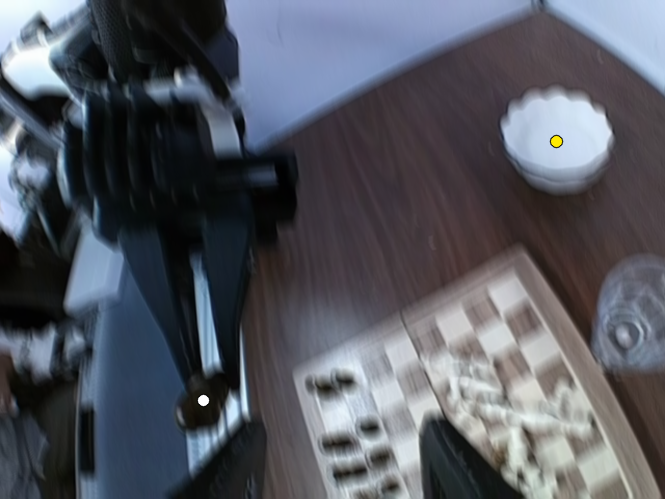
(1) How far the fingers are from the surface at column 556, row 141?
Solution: 0.425 m
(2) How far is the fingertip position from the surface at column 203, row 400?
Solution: 0.051 m
